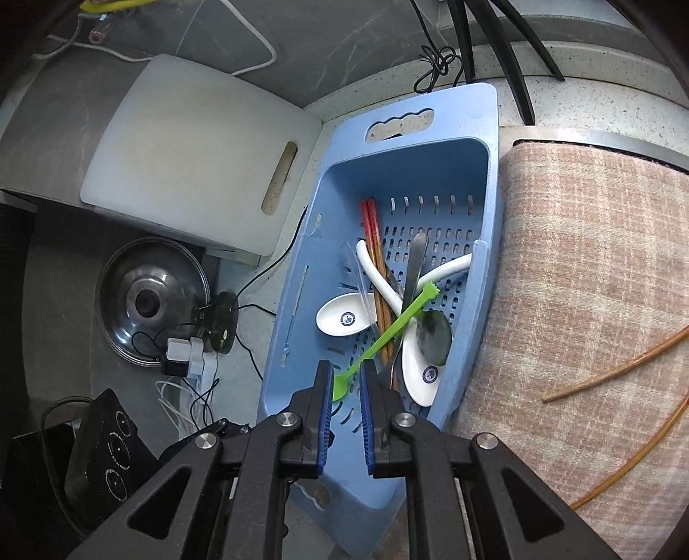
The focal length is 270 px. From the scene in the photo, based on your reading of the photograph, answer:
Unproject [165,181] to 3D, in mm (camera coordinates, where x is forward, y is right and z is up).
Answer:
(290, -261, 171)

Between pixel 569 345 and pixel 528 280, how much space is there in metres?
0.052

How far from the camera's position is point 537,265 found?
0.463 ft

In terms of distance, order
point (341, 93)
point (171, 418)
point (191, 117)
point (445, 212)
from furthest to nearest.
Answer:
point (171, 418) → point (341, 93) → point (191, 117) → point (445, 212)

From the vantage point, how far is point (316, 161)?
0.403 m

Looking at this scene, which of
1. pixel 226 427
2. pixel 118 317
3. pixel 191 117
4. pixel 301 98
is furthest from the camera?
pixel 118 317

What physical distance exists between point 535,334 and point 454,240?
0.110m

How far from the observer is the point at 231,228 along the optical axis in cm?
37.6

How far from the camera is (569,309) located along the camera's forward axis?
0.123m

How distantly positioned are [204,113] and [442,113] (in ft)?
1.151

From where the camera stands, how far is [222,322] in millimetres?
503

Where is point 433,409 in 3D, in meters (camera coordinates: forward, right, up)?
(0.128, 0.046, -0.059)

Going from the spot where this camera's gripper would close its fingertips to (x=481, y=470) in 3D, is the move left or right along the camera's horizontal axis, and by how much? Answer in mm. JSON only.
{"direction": "right", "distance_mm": 35}

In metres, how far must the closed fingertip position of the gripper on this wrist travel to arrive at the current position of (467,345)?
0.061

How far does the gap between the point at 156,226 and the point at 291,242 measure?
0.721ft

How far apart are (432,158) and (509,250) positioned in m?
0.090

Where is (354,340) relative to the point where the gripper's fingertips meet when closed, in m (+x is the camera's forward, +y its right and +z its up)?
(0.143, 0.008, -0.006)

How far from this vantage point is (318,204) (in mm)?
249

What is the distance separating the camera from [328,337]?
0.284 metres

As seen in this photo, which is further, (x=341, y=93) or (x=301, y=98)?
(x=301, y=98)

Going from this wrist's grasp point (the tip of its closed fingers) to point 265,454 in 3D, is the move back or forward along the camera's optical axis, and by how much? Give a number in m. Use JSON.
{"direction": "back", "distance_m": 0.067}

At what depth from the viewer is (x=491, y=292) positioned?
16.7 centimetres

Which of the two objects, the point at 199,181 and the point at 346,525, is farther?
the point at 199,181

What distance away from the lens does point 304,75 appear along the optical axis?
0.987 ft

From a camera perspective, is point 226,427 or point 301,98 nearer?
point 226,427

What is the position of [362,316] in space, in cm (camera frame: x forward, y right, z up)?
(25.5, 1.6, -1.6)

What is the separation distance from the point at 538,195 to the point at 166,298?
2.091 feet
